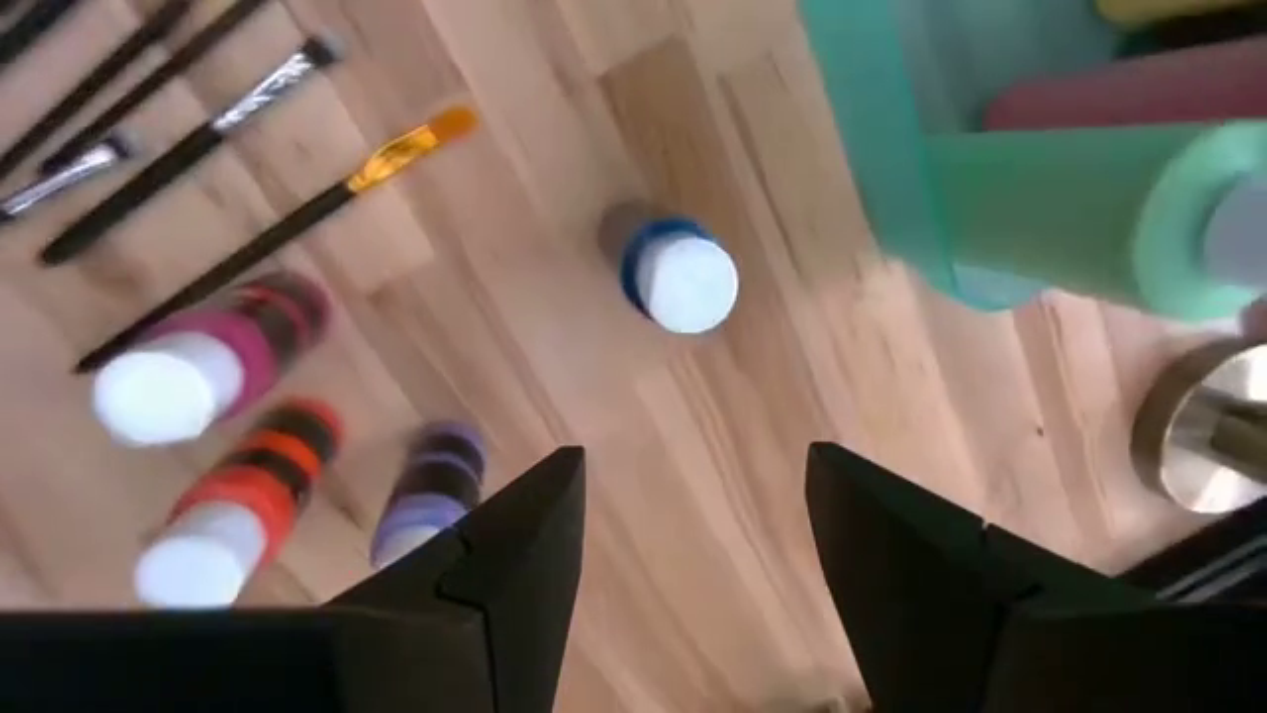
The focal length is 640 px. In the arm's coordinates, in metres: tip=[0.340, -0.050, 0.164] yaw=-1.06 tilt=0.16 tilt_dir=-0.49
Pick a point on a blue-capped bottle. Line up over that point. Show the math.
Blue-capped bottle: pixel (674, 276)
Going straight down, the gripper lands at: (616, 291)
Gap right in the image ≈ 0.006 m
Gap up in the image ≈ 0.022 m
Image right, in the arm's axes = (cos(yaw), sin(yaw)) = (cos(-1.06), sin(-1.06)) = (0.489, -0.872)
Image up, in the arm's axes = (-sin(yaw), cos(yaw)) = (0.872, 0.489)
Move = gap right × image right + gap up × image up = 0.006 × (0.489, -0.872) + 0.022 × (0.872, 0.489) = (0.022, 0.006) m
Goal = tip + move = (0.340, -0.050) + (0.022, 0.006) = (0.362, -0.044) m
Length of the move = √(0.022² + 0.006²) = 0.023 m
Lined up before moving (within 0.02 m)? 0.023 ≥ 0.02, so no
